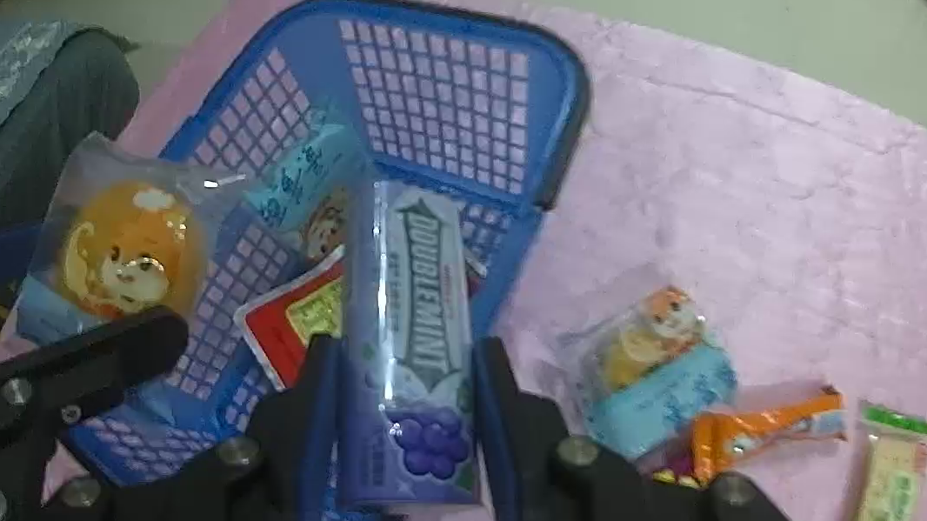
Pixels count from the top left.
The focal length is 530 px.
<question>Suppose a depth sensor's output is colored so far things are bright and near things are dark. Which of the red packet seen at column 279, row 323 or the Doublemint gum pack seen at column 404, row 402 shows up brighter?</question>
<answer>the red packet</answer>
<question>If a sonar at the camera pinged, whose echo would come back last, the Doublemint gum pack or the red packet seen at column 279, row 323?</question>
<answer>the red packet</answer>
